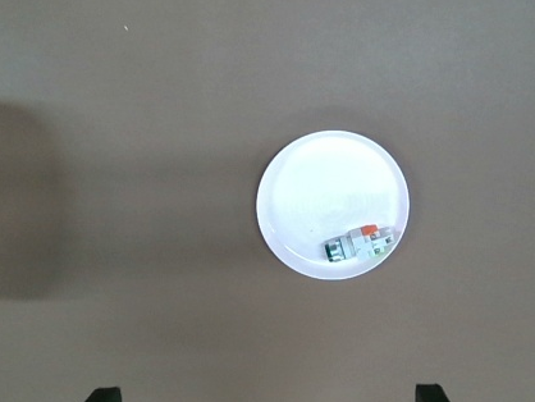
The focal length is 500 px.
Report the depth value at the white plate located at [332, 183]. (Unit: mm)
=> About 609 millimetres
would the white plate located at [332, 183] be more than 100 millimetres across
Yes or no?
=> Yes
